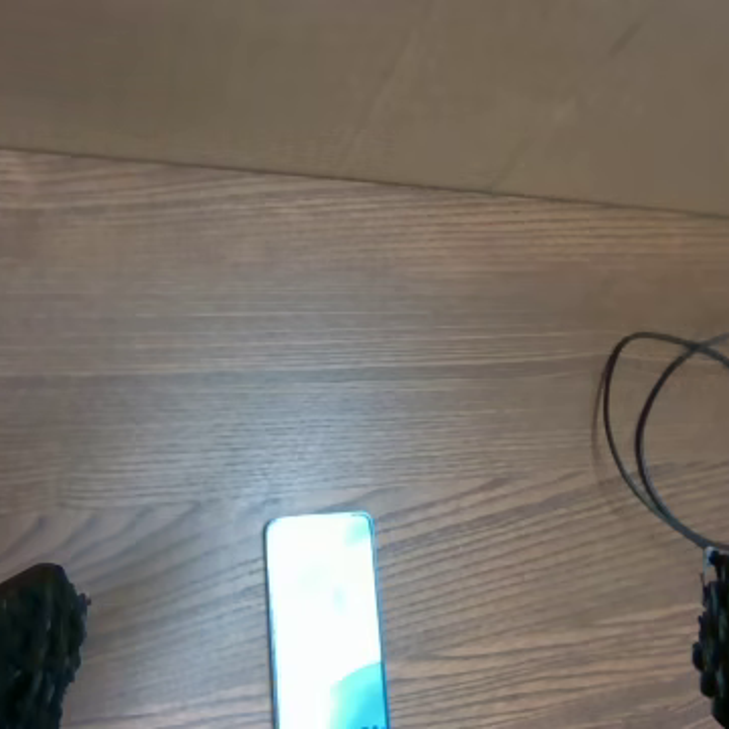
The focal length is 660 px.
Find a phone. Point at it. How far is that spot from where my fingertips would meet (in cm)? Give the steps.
Where the fingertips would meet: pixel (390, 598), depth ≈ 9.5 cm
Phone: pixel (320, 545), depth ≈ 45.7 cm
Ahead = object depth - fingertip depth = 45.7 - 9.5 = 36.2 cm
Right of the fingertips ≈ -5.2 cm
Down from the fingertips ≈ 9.1 cm
Straight-line distance = √(ahead² + right² + down²) = √(36.2² + (-5.2)² + 9.1²) = 37.7 cm
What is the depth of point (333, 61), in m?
0.424
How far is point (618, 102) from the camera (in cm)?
50.1
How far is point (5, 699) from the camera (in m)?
0.083
